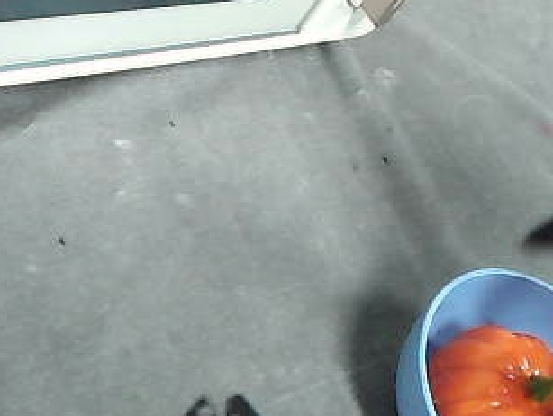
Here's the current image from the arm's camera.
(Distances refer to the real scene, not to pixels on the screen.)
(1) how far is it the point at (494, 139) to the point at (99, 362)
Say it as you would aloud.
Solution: Thirty-three centimetres
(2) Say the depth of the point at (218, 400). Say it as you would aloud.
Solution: Thirty-eight centimetres
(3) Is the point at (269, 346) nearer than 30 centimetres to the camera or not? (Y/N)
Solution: N
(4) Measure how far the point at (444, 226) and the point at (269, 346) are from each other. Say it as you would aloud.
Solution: Sixteen centimetres
